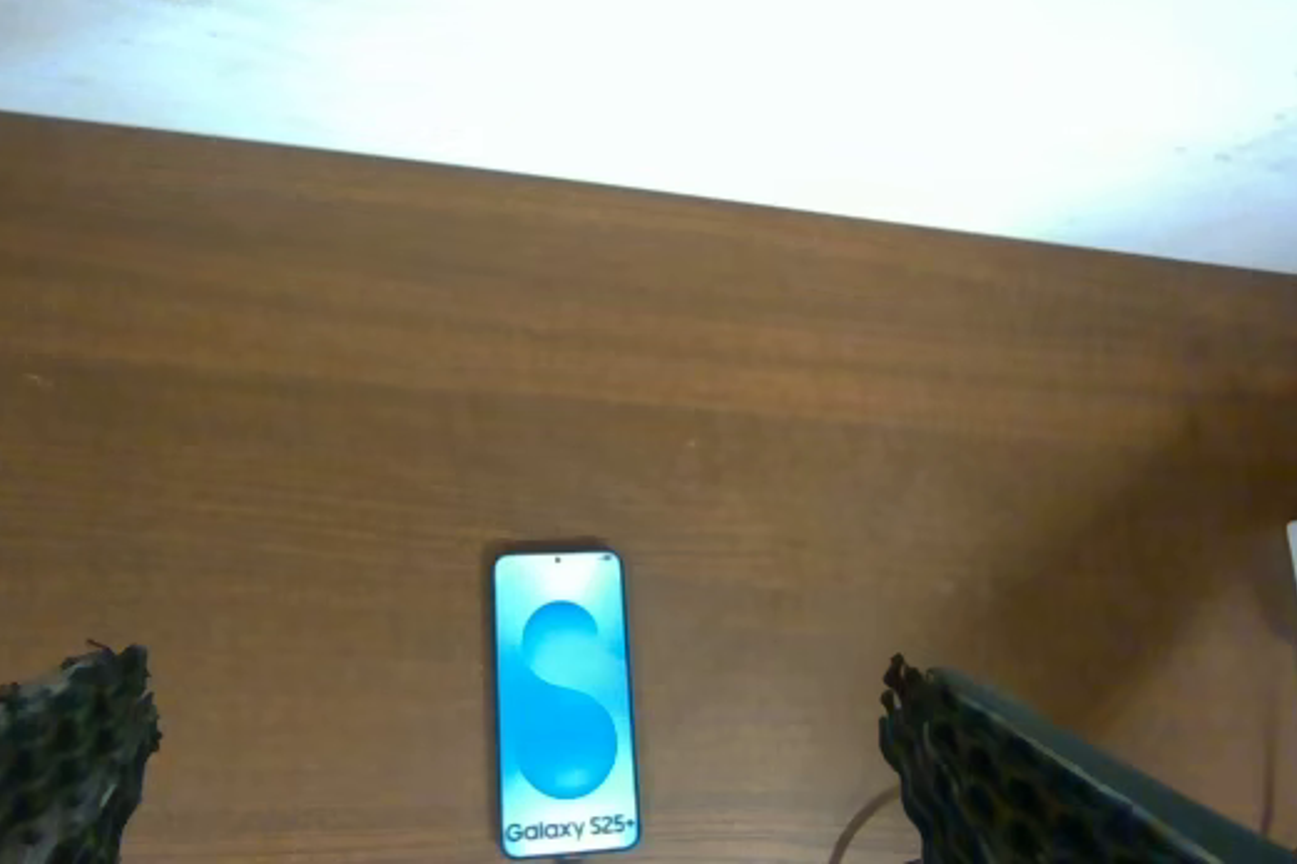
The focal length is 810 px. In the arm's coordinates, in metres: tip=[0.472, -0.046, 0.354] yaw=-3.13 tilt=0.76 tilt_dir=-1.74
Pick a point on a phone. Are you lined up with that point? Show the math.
Phone: pixel (566, 705)
Where the gripper would land if it went straight down: (421, 667)
Offset right in the picture ≈ 0.079 m
Offset up in the picture ≈ -0.019 m
Picture right, in the arm's axes = (cos(yaw), sin(yaw)) = (cos(-3.13), sin(-3.13)) = (-1.000, -0.012)
Picture up, in the arm's axes = (-sin(yaw), cos(yaw)) = (0.012, -1.000)
Move = offset right · picture right + offset up · picture up = 0.079 · (-1.000, -0.012) + (-0.019) · (0.012, -1.000) = (-0.079, 0.018) m
Target = tip + move = (0.472, -0.046) + (-0.079, 0.018) = (0.393, -0.028) m
Distance to move = √((-0.079)² + 0.018²) = 0.081 m
Lined up (within 0.02 m)? 0.081 ≥ 0.02, so no
